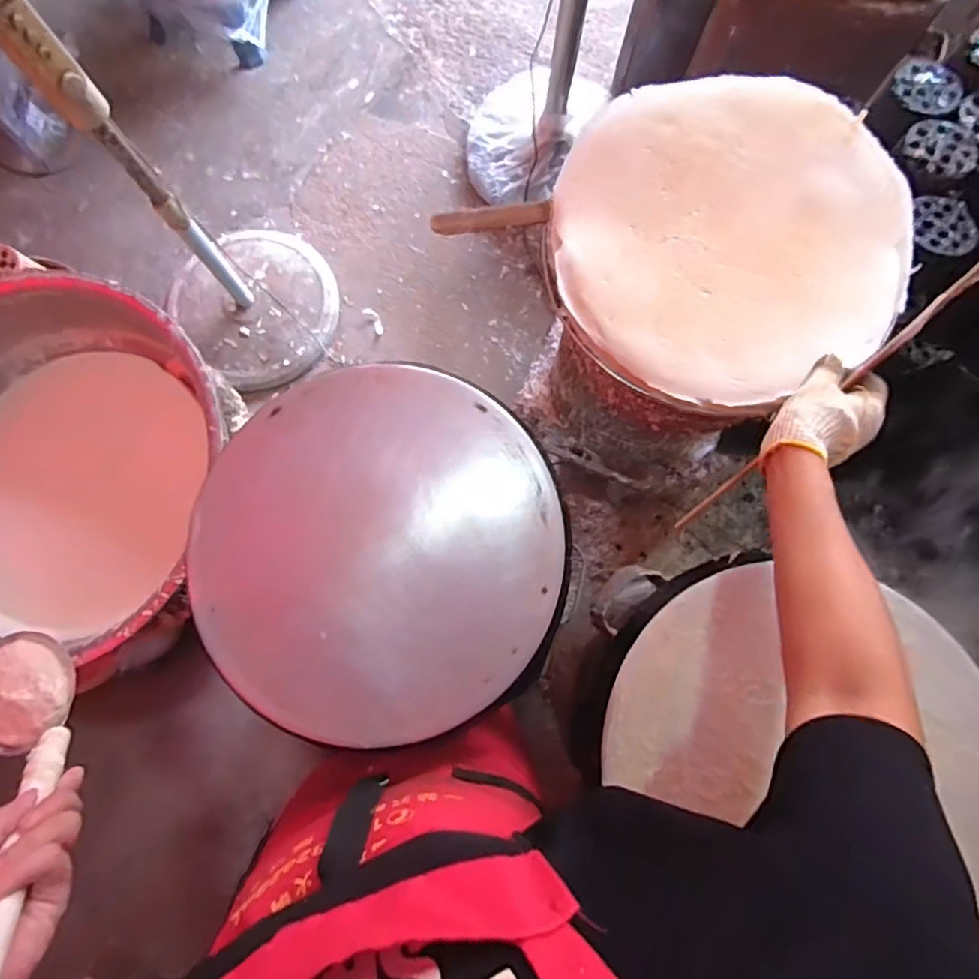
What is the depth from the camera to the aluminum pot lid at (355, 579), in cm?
56.5
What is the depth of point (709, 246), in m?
0.574
